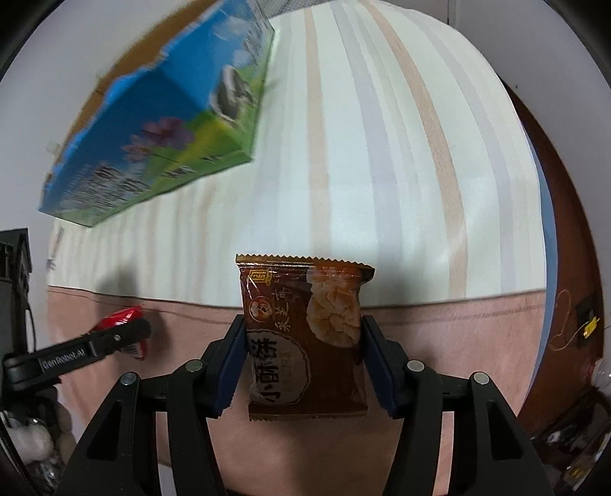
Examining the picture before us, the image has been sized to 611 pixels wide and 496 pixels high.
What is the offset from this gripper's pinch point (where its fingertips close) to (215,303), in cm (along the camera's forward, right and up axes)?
(2.2, -6.1, 0.6)

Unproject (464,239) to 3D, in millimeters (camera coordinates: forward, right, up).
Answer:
(109, 89, 10)

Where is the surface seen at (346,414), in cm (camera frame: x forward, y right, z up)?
(9.2, 2.0, -7.3)

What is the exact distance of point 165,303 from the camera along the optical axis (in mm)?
171

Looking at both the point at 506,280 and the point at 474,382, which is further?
the point at 506,280

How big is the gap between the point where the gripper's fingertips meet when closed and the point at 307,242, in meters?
0.046

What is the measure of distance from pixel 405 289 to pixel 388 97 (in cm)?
13.0

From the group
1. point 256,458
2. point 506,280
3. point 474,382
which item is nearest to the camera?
point 474,382

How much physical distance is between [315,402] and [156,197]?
209 mm

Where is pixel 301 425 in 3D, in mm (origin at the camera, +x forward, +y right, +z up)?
(133, -2, -115)

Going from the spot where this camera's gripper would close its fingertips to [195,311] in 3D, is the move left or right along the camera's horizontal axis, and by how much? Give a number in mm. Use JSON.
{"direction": "left", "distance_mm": 80}

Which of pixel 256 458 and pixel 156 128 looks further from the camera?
pixel 256 458

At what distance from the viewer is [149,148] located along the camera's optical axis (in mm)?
116

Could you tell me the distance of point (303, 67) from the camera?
160 millimetres

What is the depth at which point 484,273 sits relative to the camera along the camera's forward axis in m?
0.103

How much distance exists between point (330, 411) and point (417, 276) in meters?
0.081

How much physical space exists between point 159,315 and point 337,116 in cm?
21.0

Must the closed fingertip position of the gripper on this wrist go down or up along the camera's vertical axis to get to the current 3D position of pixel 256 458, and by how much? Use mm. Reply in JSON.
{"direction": "down", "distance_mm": 127}

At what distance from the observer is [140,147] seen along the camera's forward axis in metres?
0.112

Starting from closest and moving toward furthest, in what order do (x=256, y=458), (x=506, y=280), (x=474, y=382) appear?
(x=474, y=382) → (x=506, y=280) → (x=256, y=458)

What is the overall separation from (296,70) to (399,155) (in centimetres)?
12.9

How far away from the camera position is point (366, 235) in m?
0.126

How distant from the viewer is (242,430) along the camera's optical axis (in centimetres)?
14.4

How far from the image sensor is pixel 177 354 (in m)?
0.162

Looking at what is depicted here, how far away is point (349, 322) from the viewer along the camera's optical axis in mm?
100

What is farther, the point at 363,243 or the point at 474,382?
the point at 363,243

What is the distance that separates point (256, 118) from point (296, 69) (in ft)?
0.220
